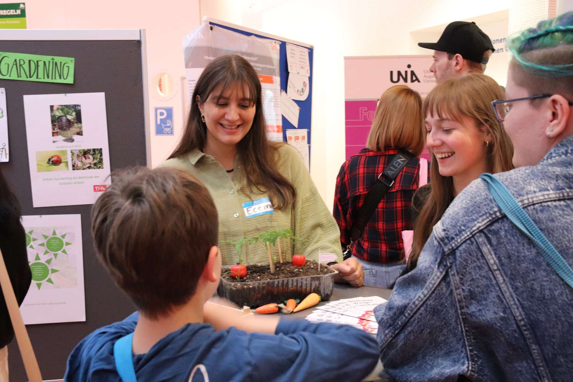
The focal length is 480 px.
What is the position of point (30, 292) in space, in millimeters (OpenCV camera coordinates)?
(-1265, 503, 2381)

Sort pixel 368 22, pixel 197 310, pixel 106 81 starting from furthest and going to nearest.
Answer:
pixel 368 22
pixel 106 81
pixel 197 310

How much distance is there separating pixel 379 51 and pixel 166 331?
252 inches

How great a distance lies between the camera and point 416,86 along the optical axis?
4.32 meters

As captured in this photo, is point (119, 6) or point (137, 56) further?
point (119, 6)

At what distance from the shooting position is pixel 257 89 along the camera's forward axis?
6.74 ft

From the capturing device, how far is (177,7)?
4.91 meters

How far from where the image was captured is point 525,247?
2.56 ft

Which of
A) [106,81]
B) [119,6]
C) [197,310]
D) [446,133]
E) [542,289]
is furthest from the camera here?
[119,6]

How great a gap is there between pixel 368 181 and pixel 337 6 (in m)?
5.74

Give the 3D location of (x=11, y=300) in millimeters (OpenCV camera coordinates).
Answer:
(-774, 308, 1358)

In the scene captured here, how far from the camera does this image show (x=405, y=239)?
6.93 feet

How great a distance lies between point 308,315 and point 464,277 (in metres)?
0.59

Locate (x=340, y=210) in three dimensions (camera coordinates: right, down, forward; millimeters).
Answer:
(312, 110, 2773)

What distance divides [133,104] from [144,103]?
0.17ft

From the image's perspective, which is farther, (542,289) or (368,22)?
(368,22)

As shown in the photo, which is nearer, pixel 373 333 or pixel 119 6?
pixel 373 333

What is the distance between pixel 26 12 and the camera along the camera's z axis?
4633 mm

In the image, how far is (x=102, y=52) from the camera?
2346mm

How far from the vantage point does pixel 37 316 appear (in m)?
2.38

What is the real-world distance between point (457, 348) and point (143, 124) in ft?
6.50

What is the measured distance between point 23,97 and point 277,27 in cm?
753

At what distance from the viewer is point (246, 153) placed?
2.08 metres
